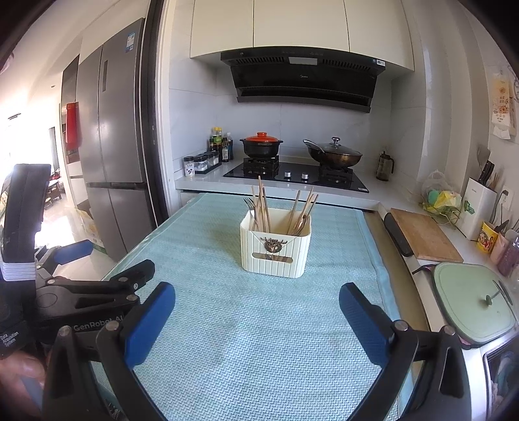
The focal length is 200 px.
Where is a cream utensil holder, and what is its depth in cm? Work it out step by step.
Location: (274, 253)
Opposite edges: (240, 237), (308, 246)
Span in pixels = √((308 − 240)² + (246 − 237)²) = 69 px
Physical span ≈ 15.5 cm
Depth = focal length × physical span ÷ span in pixels = 200 × 15.5 ÷ 69 = 44.9 cm
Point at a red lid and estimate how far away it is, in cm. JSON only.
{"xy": [262, 136], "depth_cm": 105.4}
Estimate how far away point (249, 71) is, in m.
0.941
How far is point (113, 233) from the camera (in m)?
1.315
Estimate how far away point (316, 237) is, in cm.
63.7
